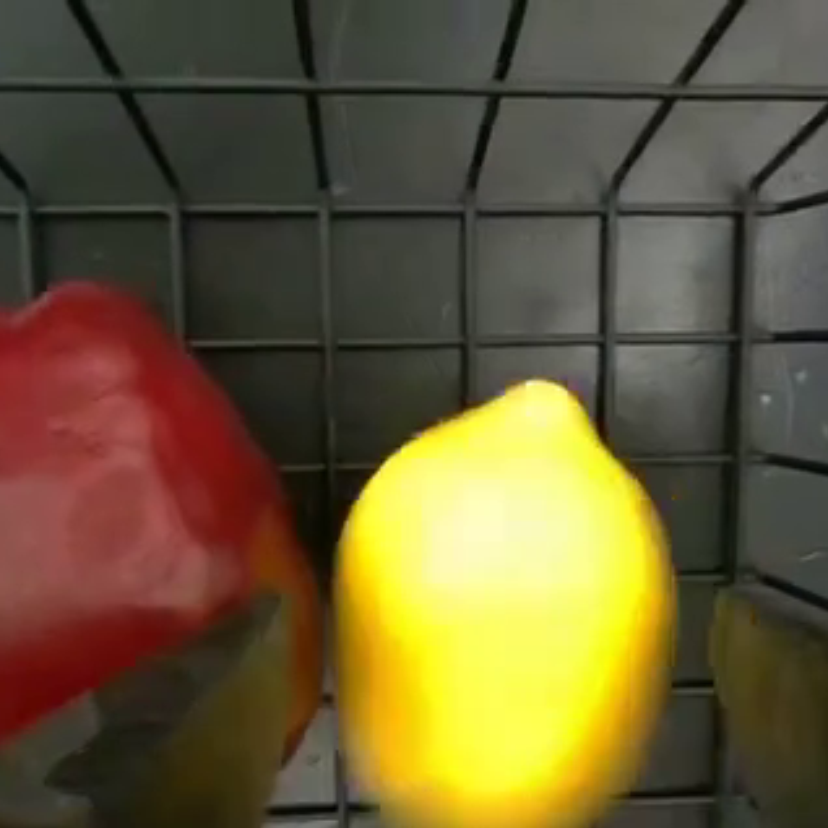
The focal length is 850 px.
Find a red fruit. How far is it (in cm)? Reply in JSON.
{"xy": [22, 561], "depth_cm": 10.2}
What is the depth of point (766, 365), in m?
0.178
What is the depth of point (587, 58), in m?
0.166
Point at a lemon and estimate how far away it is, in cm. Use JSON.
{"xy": [501, 626], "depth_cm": 10.8}
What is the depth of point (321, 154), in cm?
15.1
